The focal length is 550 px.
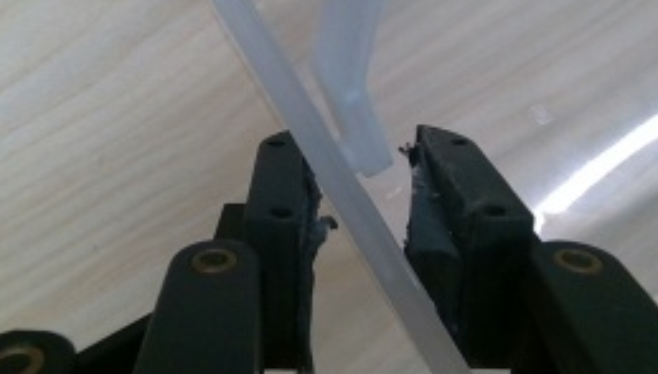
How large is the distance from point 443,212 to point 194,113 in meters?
0.10

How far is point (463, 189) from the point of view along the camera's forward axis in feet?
0.28

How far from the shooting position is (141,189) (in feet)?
0.55

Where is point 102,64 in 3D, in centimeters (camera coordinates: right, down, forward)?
(-7.2, -3.9, 16.9)

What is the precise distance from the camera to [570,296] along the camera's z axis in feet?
0.23

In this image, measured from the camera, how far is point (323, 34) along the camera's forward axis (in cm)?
17.4

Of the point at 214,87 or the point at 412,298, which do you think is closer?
the point at 412,298

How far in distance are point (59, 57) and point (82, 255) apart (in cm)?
6.3

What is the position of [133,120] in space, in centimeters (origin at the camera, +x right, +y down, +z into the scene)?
(-6.1, -2.1, 16.9)

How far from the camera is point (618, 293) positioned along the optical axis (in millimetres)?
69

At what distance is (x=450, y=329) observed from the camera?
0.281ft

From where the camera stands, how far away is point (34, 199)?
16.6 cm

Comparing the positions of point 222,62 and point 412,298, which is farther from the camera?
point 222,62

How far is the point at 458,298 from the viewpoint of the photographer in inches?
3.31

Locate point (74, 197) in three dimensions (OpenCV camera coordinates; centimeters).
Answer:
(-7.8, 0.3, 16.7)

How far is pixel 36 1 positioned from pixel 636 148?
199mm

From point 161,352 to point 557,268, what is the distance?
5.1cm

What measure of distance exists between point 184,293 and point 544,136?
0.473ft

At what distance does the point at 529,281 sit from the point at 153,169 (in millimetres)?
125

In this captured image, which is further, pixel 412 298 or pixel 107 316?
pixel 107 316

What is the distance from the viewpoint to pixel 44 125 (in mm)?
167
